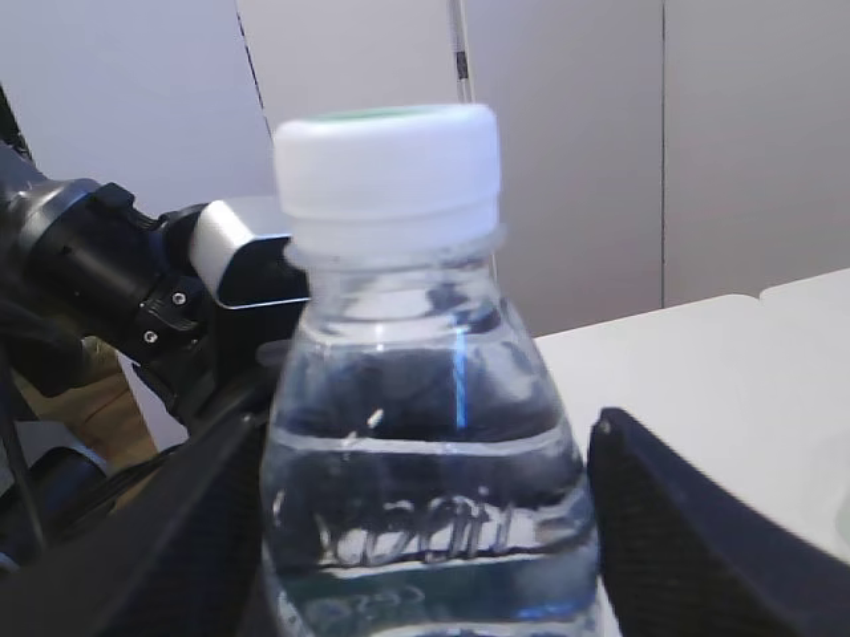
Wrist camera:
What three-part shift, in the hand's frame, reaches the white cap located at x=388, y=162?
0.5 cm left, 5.2 cm up, 0.6 cm back.
